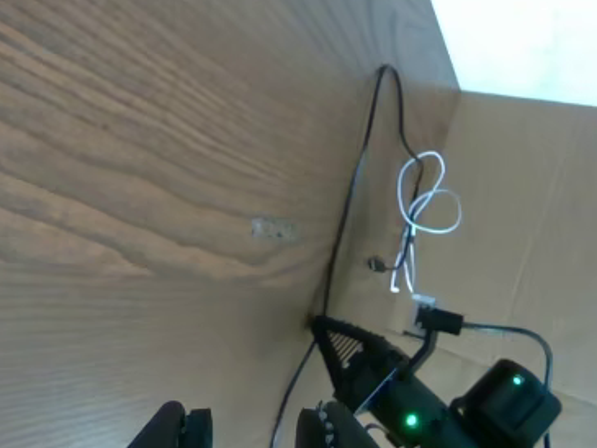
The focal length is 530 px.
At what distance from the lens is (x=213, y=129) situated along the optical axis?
0.32 metres

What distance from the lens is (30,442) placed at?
9.93 inches

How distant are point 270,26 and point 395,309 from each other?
2.053 ft

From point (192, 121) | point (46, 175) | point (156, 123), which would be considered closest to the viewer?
point (46, 175)

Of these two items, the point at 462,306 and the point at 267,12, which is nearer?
the point at 267,12

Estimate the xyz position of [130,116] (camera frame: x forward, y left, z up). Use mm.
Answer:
(259, 84, 53)

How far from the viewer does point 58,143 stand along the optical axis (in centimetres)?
22.5

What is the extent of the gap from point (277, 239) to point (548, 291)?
1.735ft

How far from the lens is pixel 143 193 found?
28.1 centimetres

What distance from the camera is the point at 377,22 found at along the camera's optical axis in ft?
1.66

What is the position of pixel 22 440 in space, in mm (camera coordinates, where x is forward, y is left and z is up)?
(247, 136, -107)

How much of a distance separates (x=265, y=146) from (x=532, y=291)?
581 millimetres

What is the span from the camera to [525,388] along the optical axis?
18.90 inches

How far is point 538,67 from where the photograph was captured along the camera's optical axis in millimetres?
744

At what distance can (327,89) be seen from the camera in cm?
44.9

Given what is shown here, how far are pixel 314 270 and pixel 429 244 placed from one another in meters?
0.40

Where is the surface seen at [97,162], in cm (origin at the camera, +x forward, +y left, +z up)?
(24.7, 9.6, 2.9)

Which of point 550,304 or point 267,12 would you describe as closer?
point 267,12

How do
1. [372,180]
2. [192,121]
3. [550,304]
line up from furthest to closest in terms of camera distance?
[550,304], [372,180], [192,121]

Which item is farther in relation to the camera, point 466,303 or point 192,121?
point 466,303

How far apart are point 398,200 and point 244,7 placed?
45.8 cm

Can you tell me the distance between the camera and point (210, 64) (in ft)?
1.00

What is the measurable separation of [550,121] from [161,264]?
71.9 cm
